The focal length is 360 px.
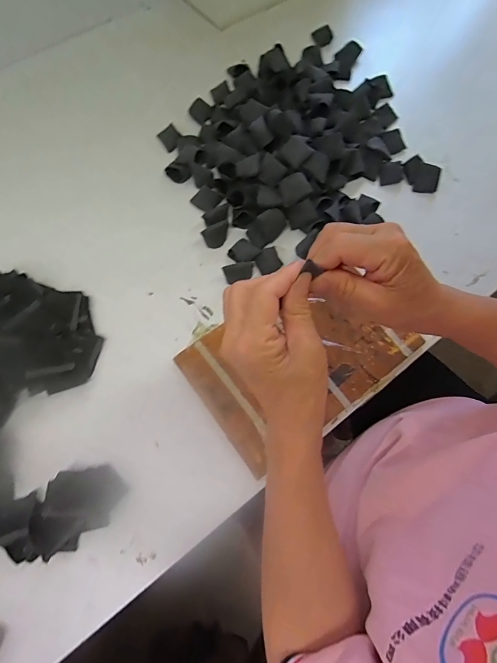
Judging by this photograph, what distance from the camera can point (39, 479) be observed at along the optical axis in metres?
0.412

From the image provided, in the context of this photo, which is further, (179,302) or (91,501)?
(179,302)

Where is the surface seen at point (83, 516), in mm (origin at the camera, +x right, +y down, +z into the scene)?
(-183, 203, 401)

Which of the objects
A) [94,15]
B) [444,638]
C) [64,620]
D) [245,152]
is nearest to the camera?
[444,638]

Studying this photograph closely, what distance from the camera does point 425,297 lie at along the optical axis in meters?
0.248

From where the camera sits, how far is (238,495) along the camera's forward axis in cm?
41.3

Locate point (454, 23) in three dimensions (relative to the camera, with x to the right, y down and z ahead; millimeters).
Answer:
(538, -806, 913)

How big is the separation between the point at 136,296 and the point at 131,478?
234mm

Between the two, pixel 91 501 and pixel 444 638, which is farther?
pixel 91 501

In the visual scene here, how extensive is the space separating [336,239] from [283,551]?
230 millimetres

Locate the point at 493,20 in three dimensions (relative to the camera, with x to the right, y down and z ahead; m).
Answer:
(0.620, -0.789, 0.885)

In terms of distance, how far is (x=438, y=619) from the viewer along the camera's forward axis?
7.81 inches

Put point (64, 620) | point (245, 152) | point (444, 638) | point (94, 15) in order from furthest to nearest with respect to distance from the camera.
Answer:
1. point (94, 15)
2. point (245, 152)
3. point (64, 620)
4. point (444, 638)

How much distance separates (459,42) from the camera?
971mm

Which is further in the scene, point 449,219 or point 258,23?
point 258,23

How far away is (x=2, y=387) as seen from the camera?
41.8cm

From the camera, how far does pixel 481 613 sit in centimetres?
18.3

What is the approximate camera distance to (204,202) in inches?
21.17

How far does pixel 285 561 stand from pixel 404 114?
149.1 centimetres

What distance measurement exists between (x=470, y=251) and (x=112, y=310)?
519 millimetres

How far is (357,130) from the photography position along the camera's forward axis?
1.869 feet

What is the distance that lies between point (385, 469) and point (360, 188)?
0.413 metres

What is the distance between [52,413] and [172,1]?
829 millimetres
